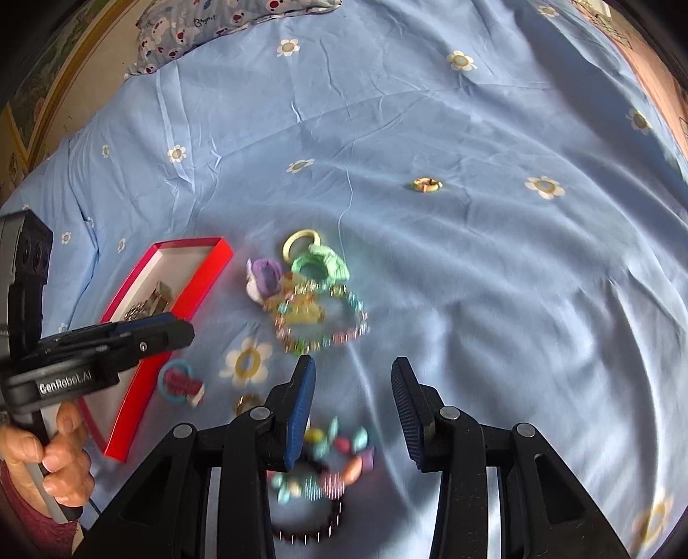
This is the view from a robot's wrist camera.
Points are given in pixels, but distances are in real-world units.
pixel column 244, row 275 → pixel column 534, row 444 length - 27.0 centimetres.
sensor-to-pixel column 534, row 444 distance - 5.5 centimetres.
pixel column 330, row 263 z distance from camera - 20.1 centimetres.
